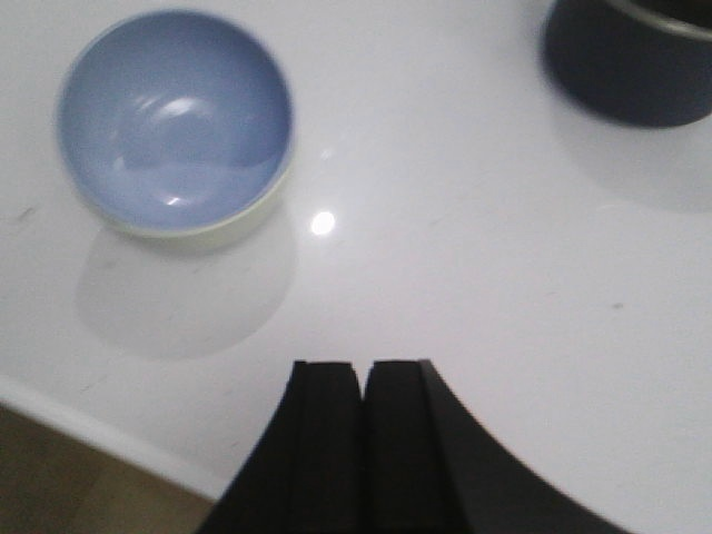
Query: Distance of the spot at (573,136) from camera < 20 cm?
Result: Nope
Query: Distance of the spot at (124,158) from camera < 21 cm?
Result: Nope
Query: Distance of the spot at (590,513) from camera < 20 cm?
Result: Yep
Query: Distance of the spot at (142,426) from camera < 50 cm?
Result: Yep
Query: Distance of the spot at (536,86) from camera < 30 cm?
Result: Nope
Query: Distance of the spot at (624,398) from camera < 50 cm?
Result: Yep
